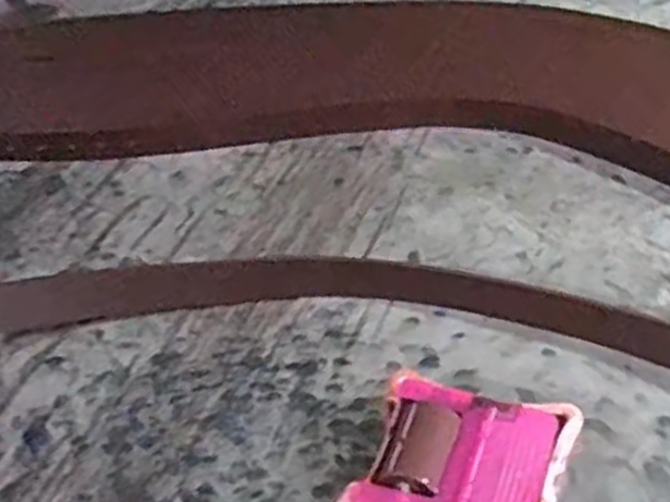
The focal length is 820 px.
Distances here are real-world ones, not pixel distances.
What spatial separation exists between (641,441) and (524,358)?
9.5 centimetres

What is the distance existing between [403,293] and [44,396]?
0.789ft

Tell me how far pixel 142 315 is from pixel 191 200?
0.404ft

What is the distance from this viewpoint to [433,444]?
45.5 centimetres

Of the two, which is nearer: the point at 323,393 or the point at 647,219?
the point at 323,393

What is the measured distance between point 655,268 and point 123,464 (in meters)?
0.38

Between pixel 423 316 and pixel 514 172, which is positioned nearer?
pixel 423 316

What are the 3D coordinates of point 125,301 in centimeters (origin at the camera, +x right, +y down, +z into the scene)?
(-14.0, 3.5, 59.8)

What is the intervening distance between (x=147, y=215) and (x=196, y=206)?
3.8cm

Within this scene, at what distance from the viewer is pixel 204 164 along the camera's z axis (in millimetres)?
716

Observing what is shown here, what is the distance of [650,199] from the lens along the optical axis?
24.22 inches

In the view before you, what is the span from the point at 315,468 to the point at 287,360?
0.09 metres

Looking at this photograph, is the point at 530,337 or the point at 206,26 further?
the point at 206,26

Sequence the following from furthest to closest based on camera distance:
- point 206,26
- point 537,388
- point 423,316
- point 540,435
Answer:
point 206,26, point 423,316, point 537,388, point 540,435

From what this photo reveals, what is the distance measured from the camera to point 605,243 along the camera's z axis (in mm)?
589

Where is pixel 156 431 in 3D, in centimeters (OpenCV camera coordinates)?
(-10.7, 11.2, 53.0)

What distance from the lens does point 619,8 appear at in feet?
2.66

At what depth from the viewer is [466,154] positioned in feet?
2.25

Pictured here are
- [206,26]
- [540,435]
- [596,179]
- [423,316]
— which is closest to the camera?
[540,435]

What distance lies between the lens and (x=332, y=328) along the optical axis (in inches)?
22.57

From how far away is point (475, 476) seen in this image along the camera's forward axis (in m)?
0.44

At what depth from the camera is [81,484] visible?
51.1cm

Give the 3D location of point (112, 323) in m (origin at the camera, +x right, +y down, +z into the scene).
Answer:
(-0.149, 0.051, 0.600)
